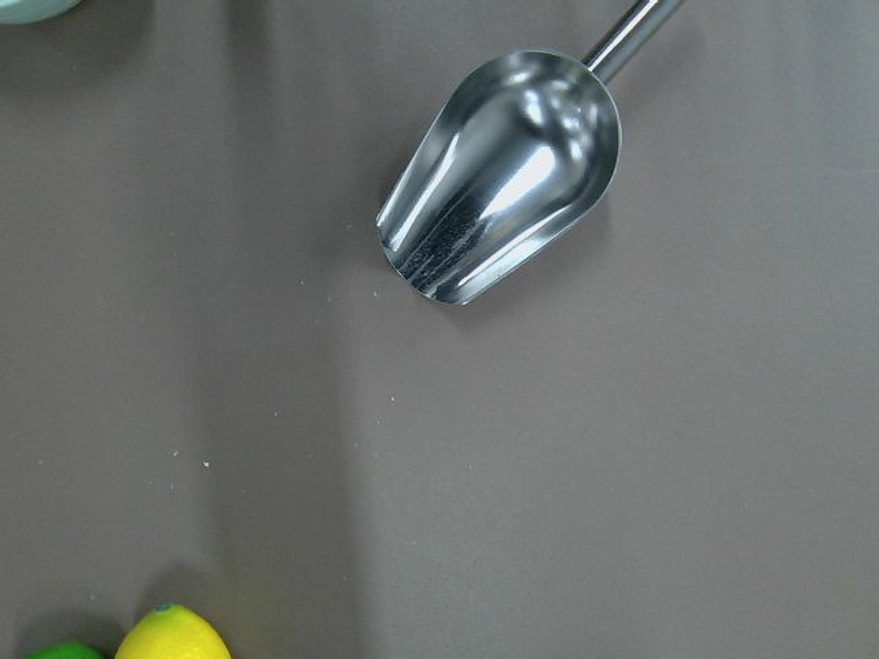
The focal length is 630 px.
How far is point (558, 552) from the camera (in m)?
0.378
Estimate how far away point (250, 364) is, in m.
0.379
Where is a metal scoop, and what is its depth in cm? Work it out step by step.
Position in the image: (503, 170)
Edges: (458, 86), (607, 185)
Apparent size = √((607 − 458)² + (185 − 86)²) = 179 px
Real size ≈ 9.6 cm
Distance = focal length × real size ÷ apparent size = 630 × 9.6 ÷ 179 = 33.8 cm
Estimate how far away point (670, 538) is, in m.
0.377
